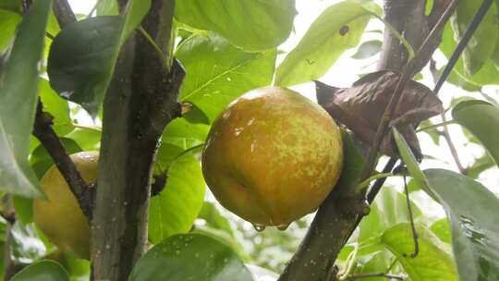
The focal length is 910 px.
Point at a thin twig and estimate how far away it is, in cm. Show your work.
Position in the image: (62, 159)
Endpoints: (38, 101), (91, 217)
Size in pixels = √((91 - 38)² + (217 - 101)²) = 128 px
Physical size ≈ 6.9 cm
Distance from the camera = focal length · physical size / size in pixels = 910 · 6.9 / 128 = 49.1 cm
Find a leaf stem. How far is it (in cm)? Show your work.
Position in the image: (396, 35)
Endpoints: (373, 12), (413, 57)
Size in pixels = √((413 - 373)² + (57 - 12)²) = 60 px
Physical size ≈ 3.4 cm
Distance from the camera = focal length · physical size / size in pixels = 910 · 3.4 / 60 = 51.6 cm
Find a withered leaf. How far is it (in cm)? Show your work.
Position in the image: (374, 104)
Endpoints: (317, 98), (441, 112)
Size in pixels = √((441 - 317)² + (112 - 98)²) = 125 px
Physical size ≈ 7.3 cm
Distance from the camera = focal length · physical size / size in pixels = 910 · 7.3 / 125 = 53.1 cm
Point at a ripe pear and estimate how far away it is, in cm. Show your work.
Position in the image: (273, 157)
Endpoints: (217, 198), (328, 115)
Size in pixels = √((328 - 217)² + (198 - 115)²) = 139 px
Physical size ≈ 8.0 cm
Distance from the camera = focal length · physical size / size in pixels = 910 · 8.0 / 139 = 52.4 cm
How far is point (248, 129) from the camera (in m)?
0.520
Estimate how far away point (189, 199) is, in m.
0.663
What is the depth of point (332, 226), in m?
0.524
